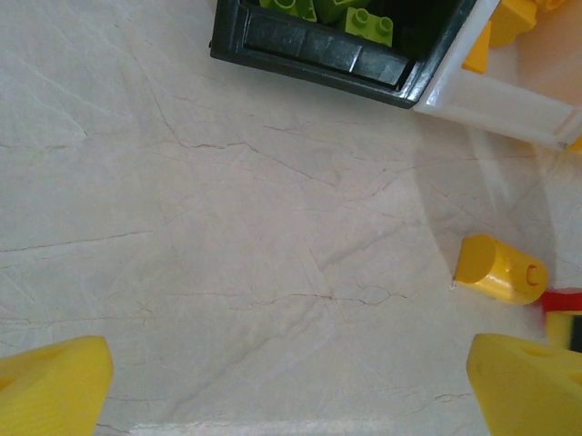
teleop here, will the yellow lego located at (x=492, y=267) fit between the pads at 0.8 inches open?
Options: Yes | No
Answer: No
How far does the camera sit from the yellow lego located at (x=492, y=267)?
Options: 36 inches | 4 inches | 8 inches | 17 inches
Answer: 8 inches
